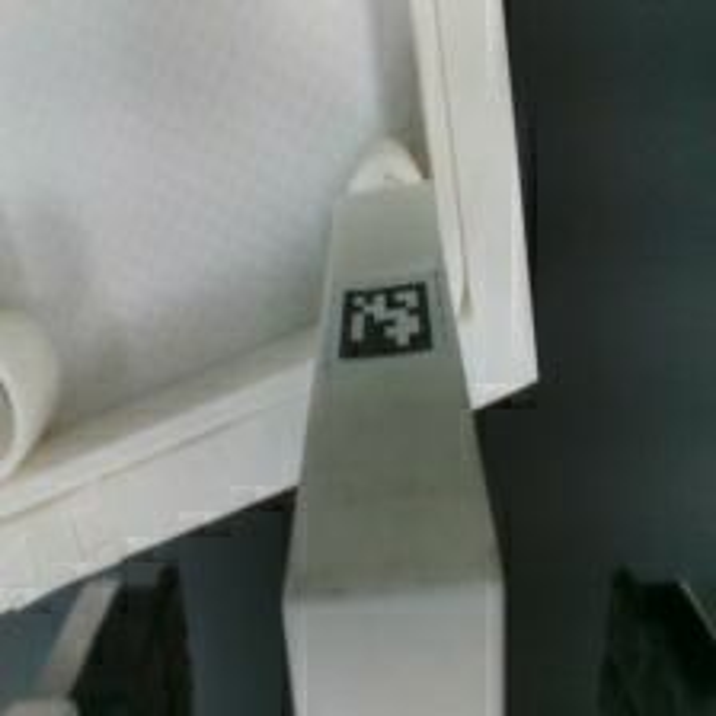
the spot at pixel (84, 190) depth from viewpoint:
207 millimetres
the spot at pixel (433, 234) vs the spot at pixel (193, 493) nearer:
the spot at pixel (433, 234)
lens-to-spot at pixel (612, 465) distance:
228 millimetres
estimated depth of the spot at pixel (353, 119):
200 millimetres
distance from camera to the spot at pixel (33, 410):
203 millimetres
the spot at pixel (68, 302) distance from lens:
215 millimetres
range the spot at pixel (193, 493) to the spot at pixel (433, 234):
118 millimetres
